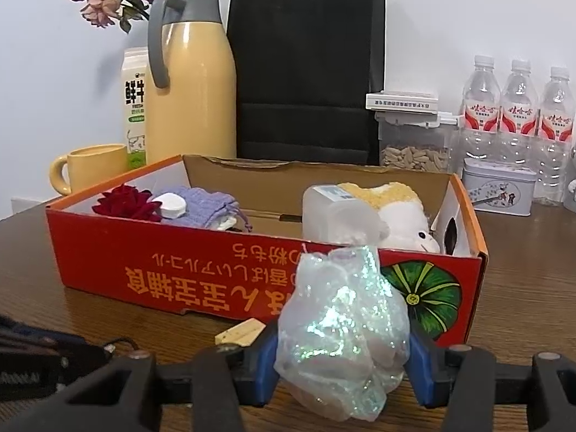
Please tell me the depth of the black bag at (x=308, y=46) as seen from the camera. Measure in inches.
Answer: I'd say 22.3 in.
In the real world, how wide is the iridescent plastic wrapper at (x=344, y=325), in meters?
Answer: 0.039 m
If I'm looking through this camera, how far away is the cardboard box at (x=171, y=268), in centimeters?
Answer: 25.2 cm from the camera.
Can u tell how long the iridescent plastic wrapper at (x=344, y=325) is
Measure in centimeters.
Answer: That's around 5.8 cm.
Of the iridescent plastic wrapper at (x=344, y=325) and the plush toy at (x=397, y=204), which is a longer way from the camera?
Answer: That would be the plush toy.
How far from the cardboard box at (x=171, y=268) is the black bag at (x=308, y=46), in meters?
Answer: approx 0.441 m
